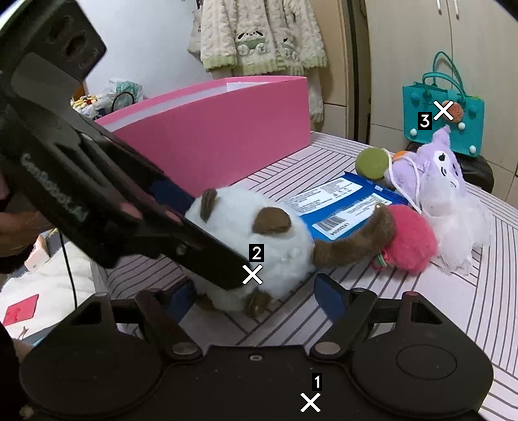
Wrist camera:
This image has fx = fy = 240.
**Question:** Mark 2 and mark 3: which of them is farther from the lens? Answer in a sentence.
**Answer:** It would be mark 3.

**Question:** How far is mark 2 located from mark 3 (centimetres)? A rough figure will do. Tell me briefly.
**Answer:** About 77 cm apart.

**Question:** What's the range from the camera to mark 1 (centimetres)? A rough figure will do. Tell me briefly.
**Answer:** Estimated at 4 cm.

